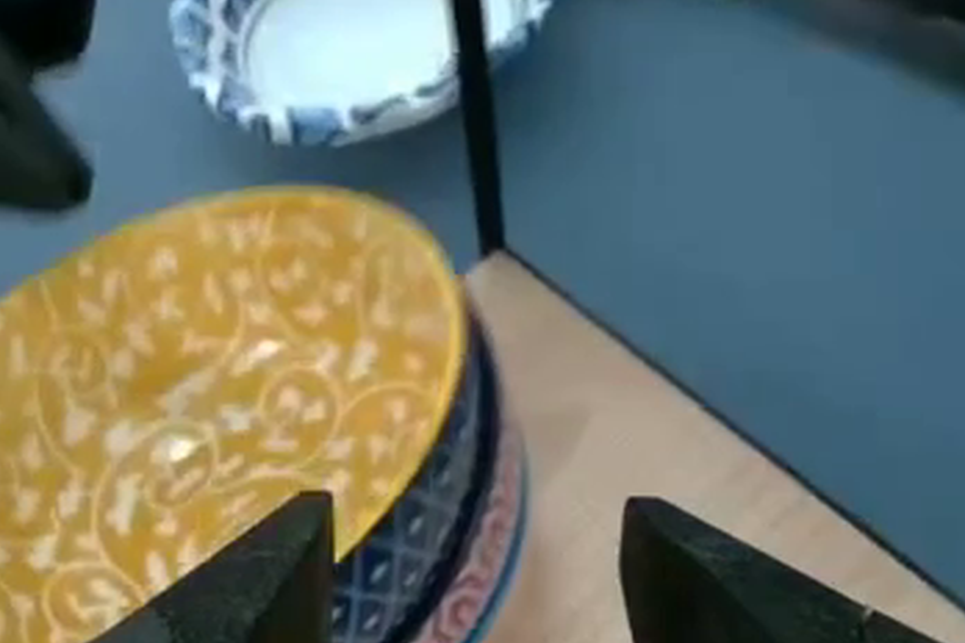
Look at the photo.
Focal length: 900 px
### sideways offset the yellow bowl seen at (212, 372) vs gripper
2.2 inches to the left

### What's the spacing between the jaw tips and the top bowl seen at (311, 4)?
15.4 inches

